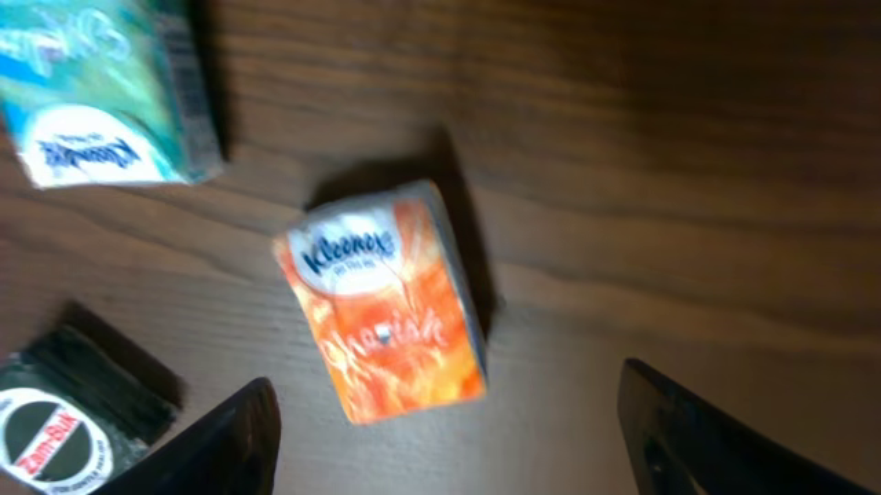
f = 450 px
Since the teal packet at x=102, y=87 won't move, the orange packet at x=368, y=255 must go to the left in the image to meet it.
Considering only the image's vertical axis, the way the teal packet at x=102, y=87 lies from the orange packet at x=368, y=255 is up.
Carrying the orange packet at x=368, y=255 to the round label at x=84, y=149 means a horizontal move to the left in the frame.
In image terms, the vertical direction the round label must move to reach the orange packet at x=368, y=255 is down.
